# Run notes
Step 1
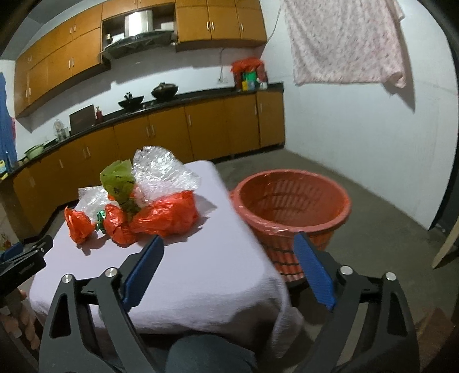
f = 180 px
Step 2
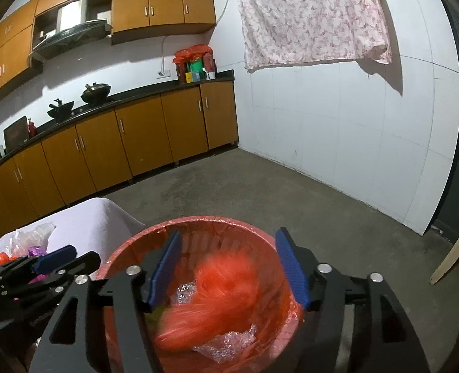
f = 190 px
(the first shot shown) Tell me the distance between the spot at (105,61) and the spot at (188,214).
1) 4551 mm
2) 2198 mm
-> 2
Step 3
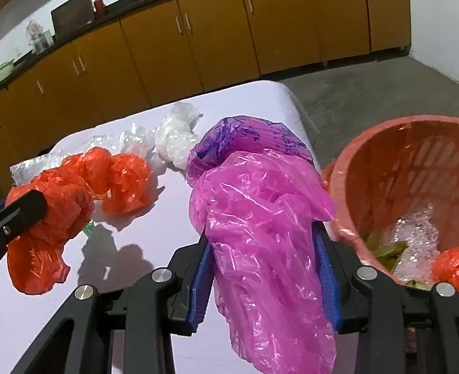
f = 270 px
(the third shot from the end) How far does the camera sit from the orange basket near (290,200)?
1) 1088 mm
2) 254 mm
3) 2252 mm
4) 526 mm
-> 4
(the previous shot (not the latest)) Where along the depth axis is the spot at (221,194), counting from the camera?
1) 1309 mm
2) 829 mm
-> 1
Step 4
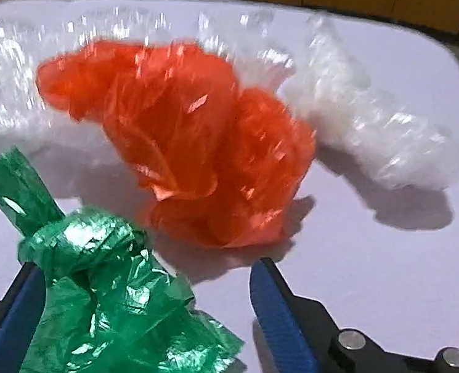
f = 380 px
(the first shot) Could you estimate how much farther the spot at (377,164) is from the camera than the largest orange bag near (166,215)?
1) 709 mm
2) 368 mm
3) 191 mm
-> 1
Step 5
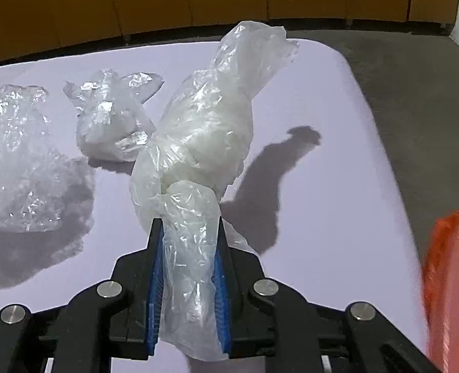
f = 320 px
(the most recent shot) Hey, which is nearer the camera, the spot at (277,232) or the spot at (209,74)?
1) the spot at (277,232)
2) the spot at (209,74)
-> 2
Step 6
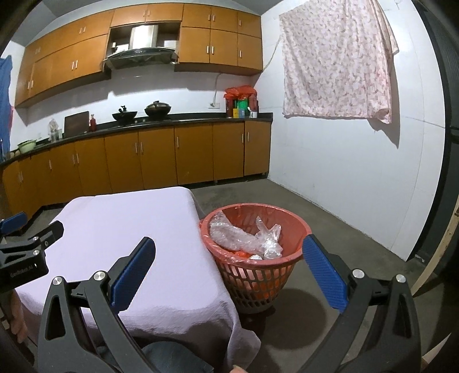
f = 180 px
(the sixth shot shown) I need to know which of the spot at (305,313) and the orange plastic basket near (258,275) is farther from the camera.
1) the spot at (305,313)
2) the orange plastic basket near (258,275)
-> 1
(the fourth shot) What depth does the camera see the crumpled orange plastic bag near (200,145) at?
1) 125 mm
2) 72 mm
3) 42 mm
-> 1
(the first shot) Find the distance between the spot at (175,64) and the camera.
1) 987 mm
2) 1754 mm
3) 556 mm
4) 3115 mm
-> 2
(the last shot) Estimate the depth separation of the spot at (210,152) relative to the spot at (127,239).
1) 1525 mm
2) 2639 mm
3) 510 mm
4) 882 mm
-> 1
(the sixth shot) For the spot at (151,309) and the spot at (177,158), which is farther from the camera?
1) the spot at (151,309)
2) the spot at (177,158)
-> 2
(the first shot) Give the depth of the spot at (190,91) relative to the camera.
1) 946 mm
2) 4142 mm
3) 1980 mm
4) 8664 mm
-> 3
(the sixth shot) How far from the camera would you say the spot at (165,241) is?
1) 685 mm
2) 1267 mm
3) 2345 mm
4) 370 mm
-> 4
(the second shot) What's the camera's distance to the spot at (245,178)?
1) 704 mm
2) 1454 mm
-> 2
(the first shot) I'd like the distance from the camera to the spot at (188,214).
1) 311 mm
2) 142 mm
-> 1
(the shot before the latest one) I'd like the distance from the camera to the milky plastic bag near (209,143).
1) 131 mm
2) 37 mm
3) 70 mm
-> 1
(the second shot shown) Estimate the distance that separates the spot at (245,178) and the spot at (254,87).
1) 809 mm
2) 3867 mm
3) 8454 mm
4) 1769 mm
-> 1
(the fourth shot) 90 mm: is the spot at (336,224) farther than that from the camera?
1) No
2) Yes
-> 2
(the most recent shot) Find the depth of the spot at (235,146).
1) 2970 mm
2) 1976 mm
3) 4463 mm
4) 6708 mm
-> 2
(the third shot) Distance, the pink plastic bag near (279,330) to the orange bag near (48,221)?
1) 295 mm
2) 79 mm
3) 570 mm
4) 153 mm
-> 4
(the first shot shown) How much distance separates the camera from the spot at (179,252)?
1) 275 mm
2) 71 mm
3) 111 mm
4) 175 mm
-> 1
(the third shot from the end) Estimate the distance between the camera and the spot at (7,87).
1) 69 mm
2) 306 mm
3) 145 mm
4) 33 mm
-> 3
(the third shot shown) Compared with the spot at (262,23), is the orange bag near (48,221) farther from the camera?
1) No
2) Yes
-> 1
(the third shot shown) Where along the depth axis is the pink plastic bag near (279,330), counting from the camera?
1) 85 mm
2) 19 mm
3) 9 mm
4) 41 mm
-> 1
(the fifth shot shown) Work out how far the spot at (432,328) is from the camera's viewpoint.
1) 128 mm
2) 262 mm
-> 1
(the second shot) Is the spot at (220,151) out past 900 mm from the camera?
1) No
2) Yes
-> 2
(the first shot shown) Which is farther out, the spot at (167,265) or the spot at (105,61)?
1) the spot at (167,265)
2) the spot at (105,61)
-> 2
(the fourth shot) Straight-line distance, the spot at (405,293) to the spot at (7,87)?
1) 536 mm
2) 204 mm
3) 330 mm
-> 2
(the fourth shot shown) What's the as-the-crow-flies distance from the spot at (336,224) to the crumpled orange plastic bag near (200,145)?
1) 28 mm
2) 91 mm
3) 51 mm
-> 2
